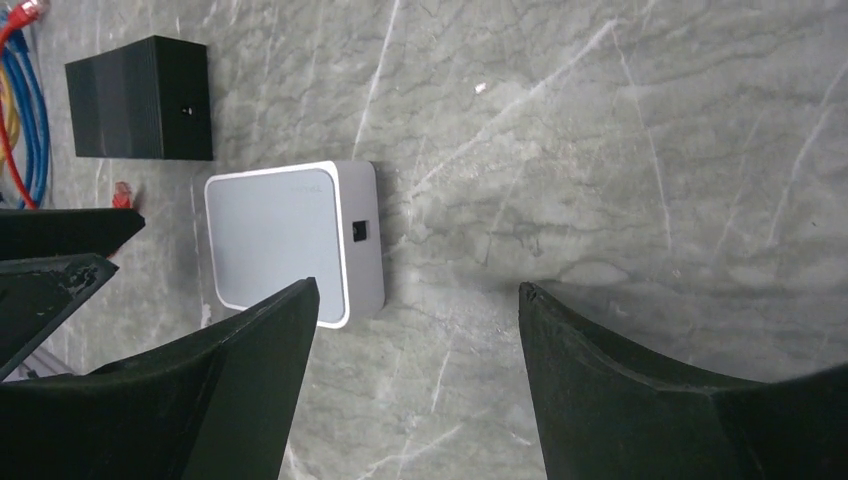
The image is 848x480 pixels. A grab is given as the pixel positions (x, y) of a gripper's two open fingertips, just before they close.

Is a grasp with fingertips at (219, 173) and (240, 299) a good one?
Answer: No

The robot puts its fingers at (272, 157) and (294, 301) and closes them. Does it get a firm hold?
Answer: Yes

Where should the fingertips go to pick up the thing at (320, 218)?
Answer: [[288, 147], [303, 302]]

